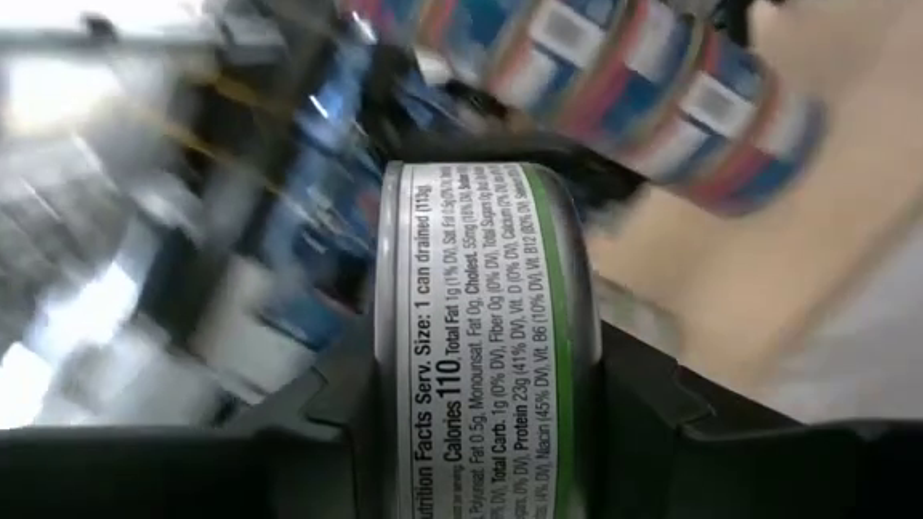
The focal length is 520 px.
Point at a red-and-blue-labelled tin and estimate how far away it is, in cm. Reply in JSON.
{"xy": [553, 53], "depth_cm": 24.4}
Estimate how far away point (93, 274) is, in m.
3.647
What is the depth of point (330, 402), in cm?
6.4
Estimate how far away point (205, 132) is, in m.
3.662
